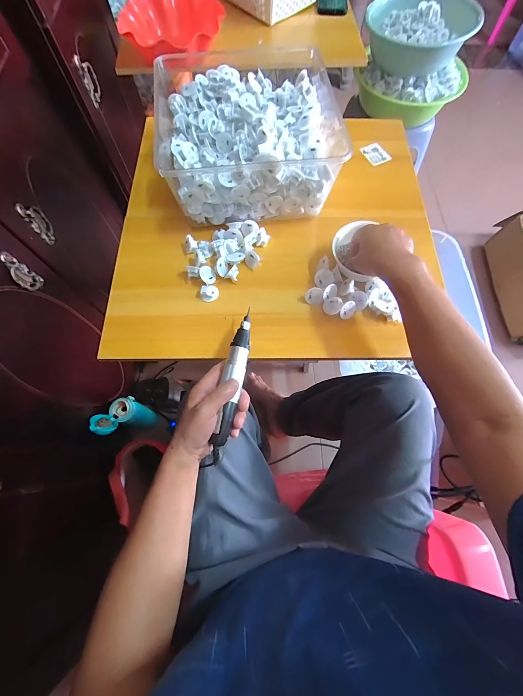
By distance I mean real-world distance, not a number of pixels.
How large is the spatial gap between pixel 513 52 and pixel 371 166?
1537 millimetres

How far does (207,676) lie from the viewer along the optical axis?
0.246m

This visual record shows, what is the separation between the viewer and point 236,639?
283mm

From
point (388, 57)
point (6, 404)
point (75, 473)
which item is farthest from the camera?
point (388, 57)

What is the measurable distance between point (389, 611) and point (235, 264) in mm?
484

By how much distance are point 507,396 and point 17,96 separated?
2.716 ft

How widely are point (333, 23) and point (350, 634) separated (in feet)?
3.944

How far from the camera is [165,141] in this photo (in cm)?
52.7

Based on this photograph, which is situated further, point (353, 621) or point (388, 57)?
point (388, 57)

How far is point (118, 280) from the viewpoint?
1.725 ft

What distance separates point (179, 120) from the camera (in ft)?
1.772

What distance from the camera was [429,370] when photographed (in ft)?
1.206

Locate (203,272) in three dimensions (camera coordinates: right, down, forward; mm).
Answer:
(-100, -131, 515)

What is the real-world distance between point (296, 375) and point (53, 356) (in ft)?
2.149

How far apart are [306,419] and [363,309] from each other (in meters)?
0.321

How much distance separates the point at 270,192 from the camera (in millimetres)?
504

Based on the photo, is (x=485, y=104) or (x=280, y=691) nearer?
(x=280, y=691)

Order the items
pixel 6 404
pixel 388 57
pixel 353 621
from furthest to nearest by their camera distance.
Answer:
pixel 388 57 > pixel 6 404 > pixel 353 621

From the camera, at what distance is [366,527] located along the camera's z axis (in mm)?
452

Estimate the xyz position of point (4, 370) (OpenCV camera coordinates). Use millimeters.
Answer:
(-410, 35, 472)

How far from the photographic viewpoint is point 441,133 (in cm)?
143.9

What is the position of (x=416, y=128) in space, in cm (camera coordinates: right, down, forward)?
(48.8, -69.1, 93.4)

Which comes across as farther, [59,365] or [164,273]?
[59,365]
